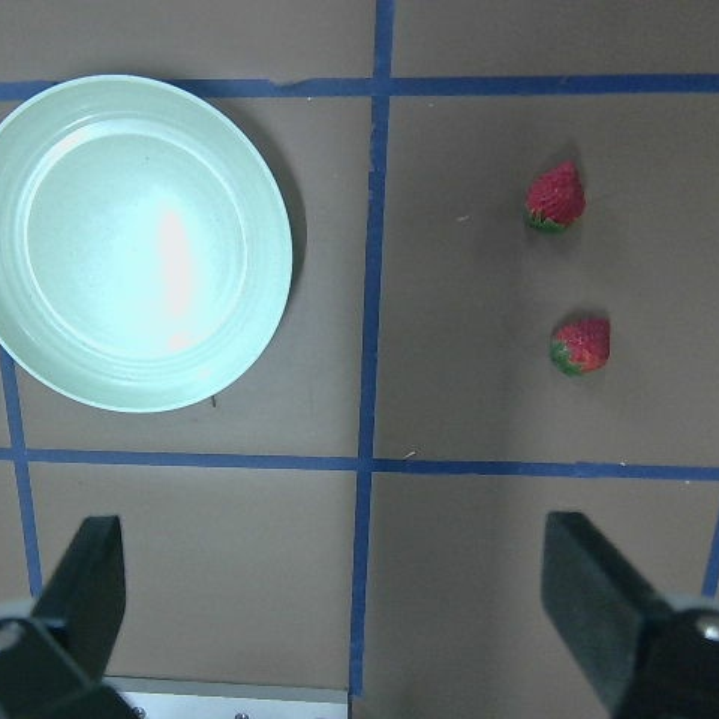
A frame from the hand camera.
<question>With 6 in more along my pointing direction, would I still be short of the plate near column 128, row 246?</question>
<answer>yep</answer>
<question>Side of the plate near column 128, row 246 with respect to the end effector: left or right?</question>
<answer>left</answer>
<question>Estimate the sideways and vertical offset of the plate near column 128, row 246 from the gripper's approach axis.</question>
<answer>left by 4.4 in, up by 2.0 in</answer>
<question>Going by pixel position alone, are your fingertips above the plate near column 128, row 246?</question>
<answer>nope</answer>
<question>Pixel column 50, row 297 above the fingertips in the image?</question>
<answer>yep</answer>
